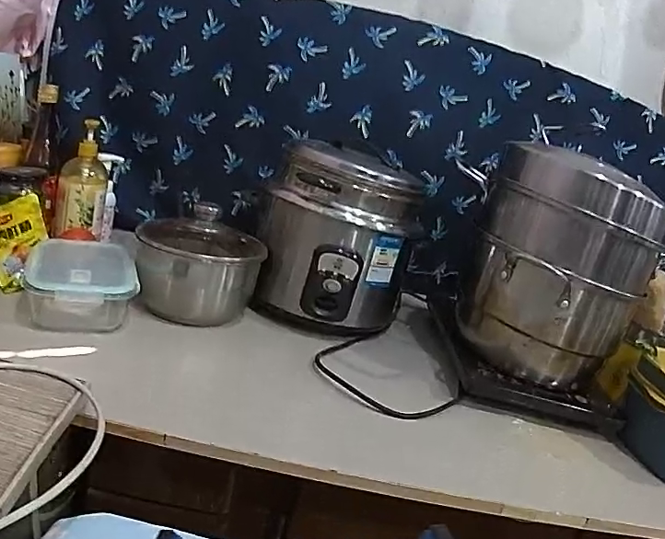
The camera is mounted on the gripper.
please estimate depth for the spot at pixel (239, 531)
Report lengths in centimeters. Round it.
Looks like 67 cm.
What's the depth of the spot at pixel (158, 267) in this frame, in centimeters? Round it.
It's about 73 cm away.
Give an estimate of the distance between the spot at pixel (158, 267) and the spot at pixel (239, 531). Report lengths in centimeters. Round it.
Estimated: 37 cm.
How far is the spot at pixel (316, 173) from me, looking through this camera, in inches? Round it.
Estimated at 31 in.
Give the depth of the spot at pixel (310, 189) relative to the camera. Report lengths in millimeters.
It's about 792 mm away.
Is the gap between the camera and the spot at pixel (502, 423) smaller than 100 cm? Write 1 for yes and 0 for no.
1
